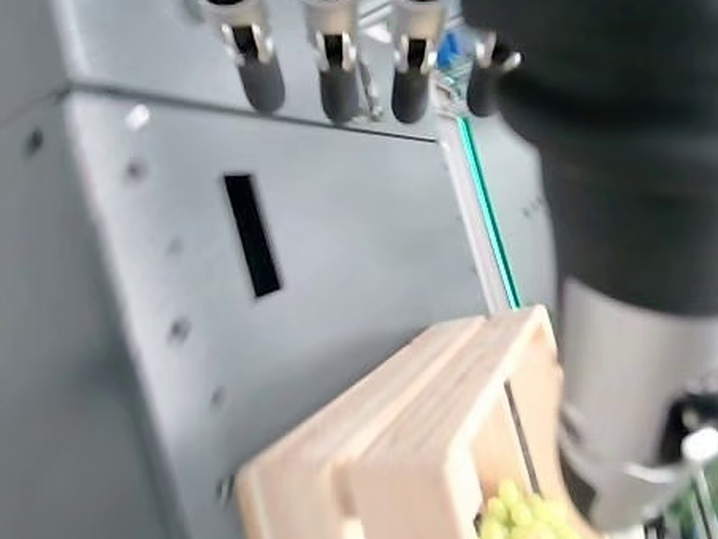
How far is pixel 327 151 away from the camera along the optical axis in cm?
52.0

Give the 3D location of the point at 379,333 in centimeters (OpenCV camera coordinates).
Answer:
(2.2, 6.5, 50.2)

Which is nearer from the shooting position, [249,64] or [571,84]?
[571,84]

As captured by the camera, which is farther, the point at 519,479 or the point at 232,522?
the point at 519,479

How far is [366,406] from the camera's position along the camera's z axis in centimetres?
35.9

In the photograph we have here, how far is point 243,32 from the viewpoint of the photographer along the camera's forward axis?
12.7cm

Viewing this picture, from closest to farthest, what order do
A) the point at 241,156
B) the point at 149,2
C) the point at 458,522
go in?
the point at 458,522 < the point at 149,2 < the point at 241,156

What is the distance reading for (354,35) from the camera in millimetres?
145

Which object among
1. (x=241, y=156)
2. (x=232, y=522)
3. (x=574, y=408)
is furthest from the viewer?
(x=241, y=156)

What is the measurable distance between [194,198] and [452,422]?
0.727 ft

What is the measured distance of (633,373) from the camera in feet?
0.263

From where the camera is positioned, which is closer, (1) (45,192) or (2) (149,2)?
(1) (45,192)

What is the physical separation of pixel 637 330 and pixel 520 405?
1.497 ft

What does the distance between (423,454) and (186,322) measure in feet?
0.529

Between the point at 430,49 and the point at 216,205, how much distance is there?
0.823 feet

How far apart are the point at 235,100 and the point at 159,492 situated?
0.937ft

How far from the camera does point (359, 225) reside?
53.5 centimetres

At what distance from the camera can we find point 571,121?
0.198ft

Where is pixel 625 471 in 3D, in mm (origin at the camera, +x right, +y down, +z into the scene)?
(53, 40, 96)

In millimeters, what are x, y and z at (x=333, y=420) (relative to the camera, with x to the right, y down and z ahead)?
(-17, 105, 347)

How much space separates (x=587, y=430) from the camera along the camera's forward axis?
9.5 cm

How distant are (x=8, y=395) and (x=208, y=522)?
0.155 metres

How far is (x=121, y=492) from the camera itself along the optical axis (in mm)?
280
